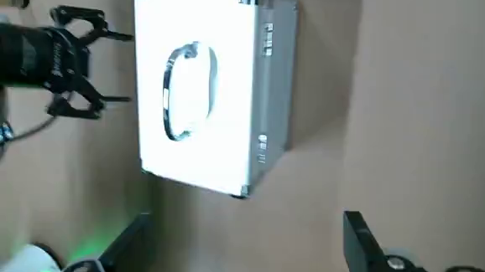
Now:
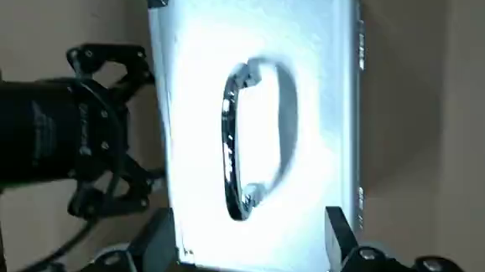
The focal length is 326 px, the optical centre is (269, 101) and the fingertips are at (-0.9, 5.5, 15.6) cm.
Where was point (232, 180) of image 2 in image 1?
[166, 114]
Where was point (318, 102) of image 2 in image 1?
[232, 75]
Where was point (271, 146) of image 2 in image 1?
[202, 99]
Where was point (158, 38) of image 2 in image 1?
[137, 18]
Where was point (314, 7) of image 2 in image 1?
[232, 12]
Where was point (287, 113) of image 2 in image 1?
[213, 79]
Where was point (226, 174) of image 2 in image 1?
[164, 110]
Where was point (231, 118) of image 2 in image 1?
[169, 75]
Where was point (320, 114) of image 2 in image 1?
[233, 83]
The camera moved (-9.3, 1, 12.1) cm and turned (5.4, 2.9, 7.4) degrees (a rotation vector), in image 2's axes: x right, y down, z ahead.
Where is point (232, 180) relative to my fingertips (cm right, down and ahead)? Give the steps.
Same point in image 1: (166, 114)
Lens distortion: small
With the camera's turn undone = (166, 114) rotated by (-5.4, -2.9, -7.4) degrees = (151, 160)
Disparity in x = 151 - 232 = -81 px
Pixels from centre = 151 - 269 = -118 px
Depth = (focal length * move right - pixels from centre * move ahead) / disparity = (326 * (-9.3) - (-118) * 12.1) / (-81) = (-3031.8 - (-1427.8)) / (-81) = -1604 / (-81) = 19.8 cm
Right of the camera = (x - centre x) * depth / focal length = (232 - 269) * 19.8 / 326 = -2.2 cm
Down from the camera = (y - centre y) * depth / focal length = (180 - 101) * 19.8 / 326 = 4.8 cm
Offset = (right, down, depth) - fingertips = (-2.2, 4.8, 19.8) - (-0.9, 5.5, 15.6) = (-1.3, -0.7, 4.2) cm
Between the fingers? no
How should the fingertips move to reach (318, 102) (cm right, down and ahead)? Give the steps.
Same point in image 1: (232, 75)
Lens distortion: small
With the camera's turn undone = (232, 75) rotated by (-5.4, -2.9, -7.4) degrees = (214, 112)
Disparity in x = 214 - 318 = -104 px
Pixels from centre = 214 - 269 = -55 px
Depth = (focal length * move right - pixels from centre * move ahead) / disparity = (326 * (-9.3) - (-55) * 12.1) / (-104) = (-3031.8 - (-665.5)) / (-104) = -2366.3 / (-104) = 22.8 cm
Right of the camera = (x - centre x) * depth / focal length = (318 - 269) * 22.8 / 326 = 3.4 cm
Down from the camera = (y - centre y) * depth / focal length = (102 - 101) * 22.8 / 326 = 0.1 cm
Offset = (right, down, depth) - fingertips = (3.4, 0.1, 22.8) - (-0.9, 5.5, 15.6) = (4.3, -5.4, 7.2) cm
Between the fingers? no
